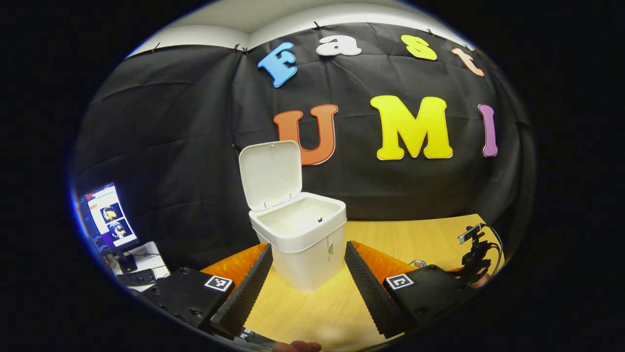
[request] Which object has the greater depth, the spot at pixel column 315, row 257 or the spot at pixel column 238, row 262? Tell me briefly.
[reply] The spot at pixel column 315, row 257 is further away.
[request] Taking 10 in as the threshold, is the spot at pixel column 210, row 108 beyond it from the camera? True or false?
[reply] true
[request] How far off is the spot at pixel column 415, row 140 from whoever took this picture, in inches? Tell me briefly.
[reply] Looks like 18.9 in.
[request] So how far away from us is the spot at pixel column 308, row 105 in this picture, in inches? Tell me briefly.
[reply] The depth is 24.5 in.
[request] Pick the nearer of the spot at pixel column 281, row 151 and the spot at pixel column 397, row 205. Tell me briefly.
[reply] Looks like the spot at pixel column 281, row 151.
[request] Q: distance between the spot at pixel column 315, row 257 and the spot at pixel column 415, row 140, in inches? Tell me briefly.
[reply] That's roughly 22.0 in.
[request] What's the as-the-crow-flies distance from the spot at pixel column 238, row 262 to the spot at pixel column 397, row 205, in inches? Tell me briefly.
[reply] Estimated: 26.4 in.
